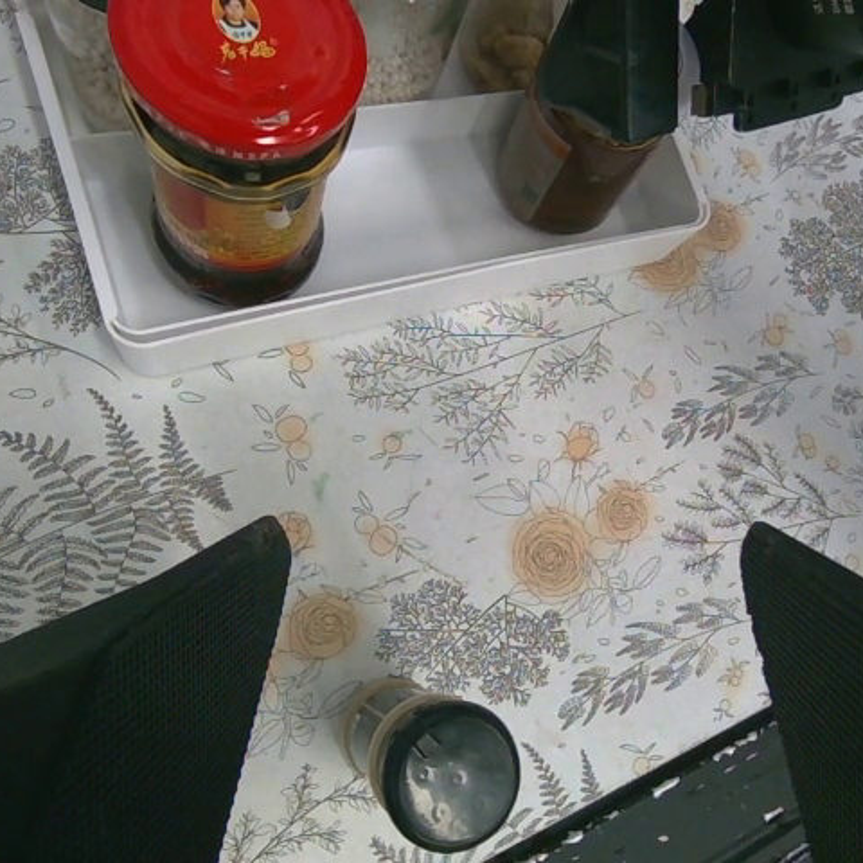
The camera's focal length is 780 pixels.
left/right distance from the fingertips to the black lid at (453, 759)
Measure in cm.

left 1.9

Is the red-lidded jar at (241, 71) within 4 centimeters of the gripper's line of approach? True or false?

false

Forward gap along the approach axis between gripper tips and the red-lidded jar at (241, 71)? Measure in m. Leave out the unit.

0.122

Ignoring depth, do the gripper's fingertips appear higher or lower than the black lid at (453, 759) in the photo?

higher

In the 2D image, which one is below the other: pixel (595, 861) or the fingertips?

pixel (595, 861)

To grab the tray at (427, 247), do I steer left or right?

left

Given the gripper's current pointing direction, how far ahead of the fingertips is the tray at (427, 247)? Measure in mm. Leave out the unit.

218

